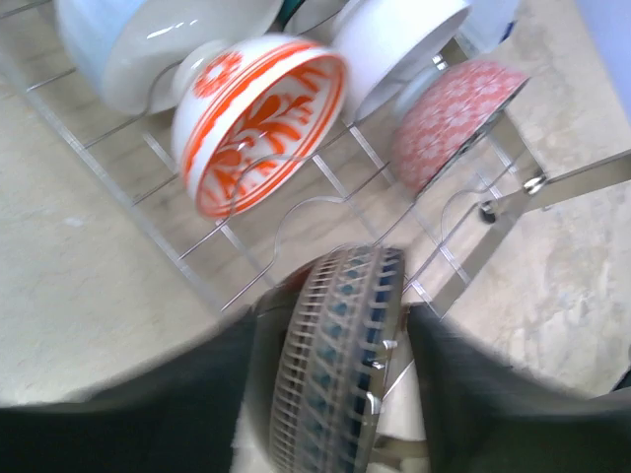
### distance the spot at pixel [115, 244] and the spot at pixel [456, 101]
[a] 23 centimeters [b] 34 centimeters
[a] 23 centimeters

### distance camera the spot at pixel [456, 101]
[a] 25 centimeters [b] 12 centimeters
[a] 25 centimeters

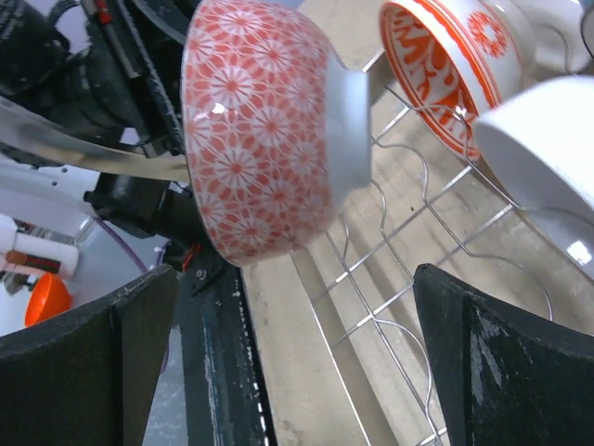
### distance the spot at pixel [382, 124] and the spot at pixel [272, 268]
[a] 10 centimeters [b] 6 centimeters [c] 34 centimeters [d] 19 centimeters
[d] 19 centimeters

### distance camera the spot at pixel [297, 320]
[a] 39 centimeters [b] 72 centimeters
[a] 39 centimeters

